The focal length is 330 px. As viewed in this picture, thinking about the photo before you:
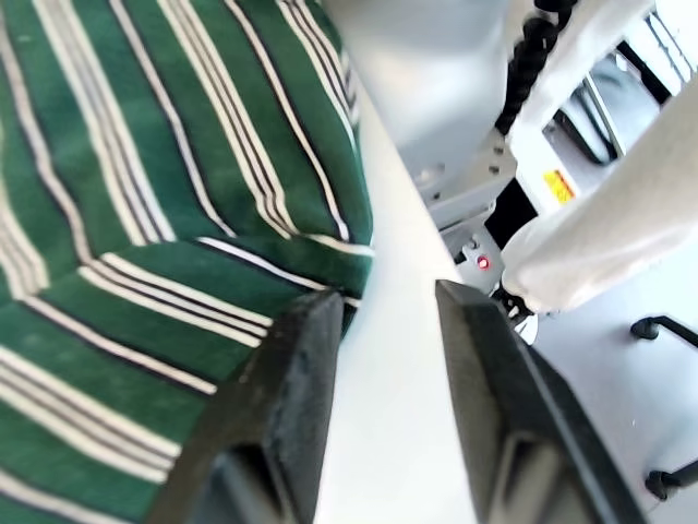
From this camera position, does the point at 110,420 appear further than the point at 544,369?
Yes

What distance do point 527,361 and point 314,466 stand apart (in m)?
0.049

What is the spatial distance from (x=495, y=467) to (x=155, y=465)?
10.5 centimetres

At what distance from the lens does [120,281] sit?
0.114m

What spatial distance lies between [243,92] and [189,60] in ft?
0.082

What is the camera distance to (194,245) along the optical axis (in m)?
0.116

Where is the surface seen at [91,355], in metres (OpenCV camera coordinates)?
(-0.091, 0.026, 0.111)

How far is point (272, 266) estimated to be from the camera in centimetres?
11.5

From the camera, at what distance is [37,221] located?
0.120 metres

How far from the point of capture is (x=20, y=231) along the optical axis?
11.9cm

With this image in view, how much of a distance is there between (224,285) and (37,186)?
0.082 meters

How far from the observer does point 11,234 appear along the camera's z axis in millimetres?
119

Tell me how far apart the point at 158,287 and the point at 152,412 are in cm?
4.1

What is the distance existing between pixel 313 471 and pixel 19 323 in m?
0.120

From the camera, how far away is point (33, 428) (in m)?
0.105

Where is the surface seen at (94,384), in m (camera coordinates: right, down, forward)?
(-0.089, 0.035, 0.109)

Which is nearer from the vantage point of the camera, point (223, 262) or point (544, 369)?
point (544, 369)

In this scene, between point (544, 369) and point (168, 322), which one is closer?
point (544, 369)

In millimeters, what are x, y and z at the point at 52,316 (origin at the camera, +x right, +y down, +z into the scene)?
(-107, 13, 114)

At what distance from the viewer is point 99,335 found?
4.41 inches

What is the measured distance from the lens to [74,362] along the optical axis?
11.1cm
